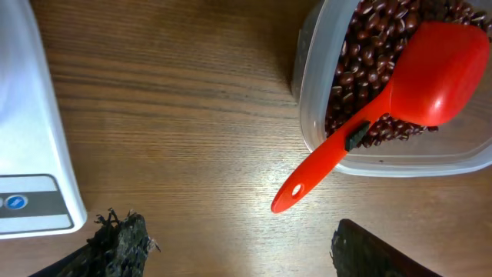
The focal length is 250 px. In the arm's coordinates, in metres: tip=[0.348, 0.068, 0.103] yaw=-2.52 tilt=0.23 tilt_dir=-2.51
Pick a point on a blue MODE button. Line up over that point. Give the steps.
Blue MODE button: pixel (16, 202)
Going straight down, the gripper lands at: (212, 124)
Offset right in the picture ≈ -0.138 m
Offset up in the picture ≈ -0.039 m
Picture right, in the arm's axes = (cos(yaw), sin(yaw)) = (cos(-2.52), sin(-2.52)) = (-0.813, -0.582)
Picture up, in the arm's axes = (-sin(yaw), cos(yaw)) = (0.582, -0.813)
Move = offset right × picture right + offset up × picture up = -0.138 × (-0.813, -0.582) + (-0.039) × (0.582, -0.813) = (0.089, 0.112) m
Target = tip + move = (0.348, 0.068) + (0.089, 0.112) = (0.437, 0.180) m
Distance to move = √(0.089² + 0.112²) = 0.143 m
Lined up already (within 0.02 m)? 0.143 ≥ 0.02, so no
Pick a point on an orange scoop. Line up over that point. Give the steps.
Orange scoop: pixel (424, 96)
Going straight down, the gripper lands at: (212, 124)
Offset right in the picture ≈ 0.105 m
Offset up in the picture ≈ 0.037 m
Picture right, in the arm's axes = (cos(yaw), sin(yaw)) = (cos(-2.52), sin(-2.52)) = (-0.813, -0.582)
Picture up, in the arm's axes = (-sin(yaw), cos(yaw)) = (0.582, -0.813)
Move = offset right × picture right + offset up × picture up = 0.105 × (-0.813, -0.582) + 0.037 × (0.582, -0.813) = (-0.064, -0.091) m
Target = tip + move = (0.348, 0.068) + (-0.064, -0.091) = (0.284, -0.023) m
Distance to move = √((-0.064)² + (-0.091)²) = 0.111 m
Lined up already (within 0.02 m)? 0.111 ≥ 0.02, so no
